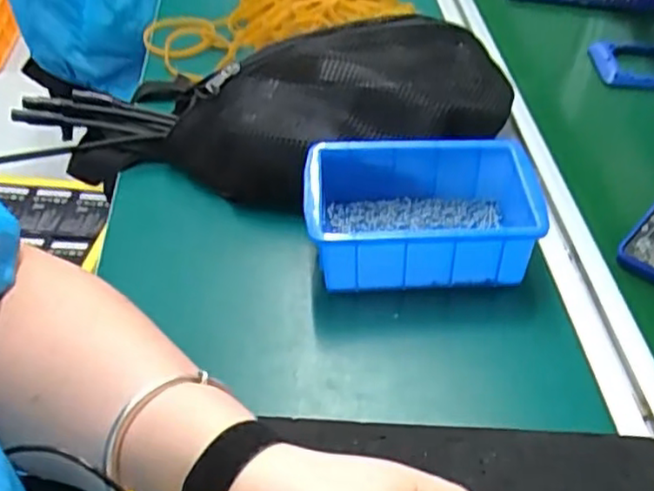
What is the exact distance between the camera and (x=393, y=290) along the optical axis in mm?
424

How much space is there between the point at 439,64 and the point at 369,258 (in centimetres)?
20.7

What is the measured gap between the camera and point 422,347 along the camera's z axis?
0.396 m

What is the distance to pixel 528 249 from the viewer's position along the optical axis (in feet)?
1.321

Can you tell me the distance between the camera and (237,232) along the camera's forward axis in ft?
1.560

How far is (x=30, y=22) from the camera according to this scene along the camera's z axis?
0.946m

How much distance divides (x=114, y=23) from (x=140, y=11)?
3.6cm

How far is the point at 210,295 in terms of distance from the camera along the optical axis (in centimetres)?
43.4

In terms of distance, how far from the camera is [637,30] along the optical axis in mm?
785

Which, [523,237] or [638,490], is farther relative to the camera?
[523,237]

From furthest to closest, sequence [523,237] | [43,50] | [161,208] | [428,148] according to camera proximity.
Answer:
[43,50] > [161,208] > [428,148] > [523,237]

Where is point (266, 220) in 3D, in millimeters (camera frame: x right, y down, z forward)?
(-41, -17, 481)

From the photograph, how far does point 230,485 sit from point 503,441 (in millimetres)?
156

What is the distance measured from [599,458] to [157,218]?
1.103 feet

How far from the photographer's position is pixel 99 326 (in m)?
0.328

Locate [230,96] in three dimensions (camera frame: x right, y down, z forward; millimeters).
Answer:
(-65, -104, 485)

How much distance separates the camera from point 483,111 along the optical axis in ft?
1.632

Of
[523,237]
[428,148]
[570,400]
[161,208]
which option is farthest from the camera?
[161,208]

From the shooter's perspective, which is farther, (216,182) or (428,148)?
(216,182)

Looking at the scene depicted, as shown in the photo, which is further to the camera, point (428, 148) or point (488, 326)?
point (428, 148)

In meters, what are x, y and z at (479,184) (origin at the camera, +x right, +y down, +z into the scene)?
(0.111, -0.043, 0.468)

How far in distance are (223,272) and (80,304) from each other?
121mm

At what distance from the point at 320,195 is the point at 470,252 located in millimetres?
125
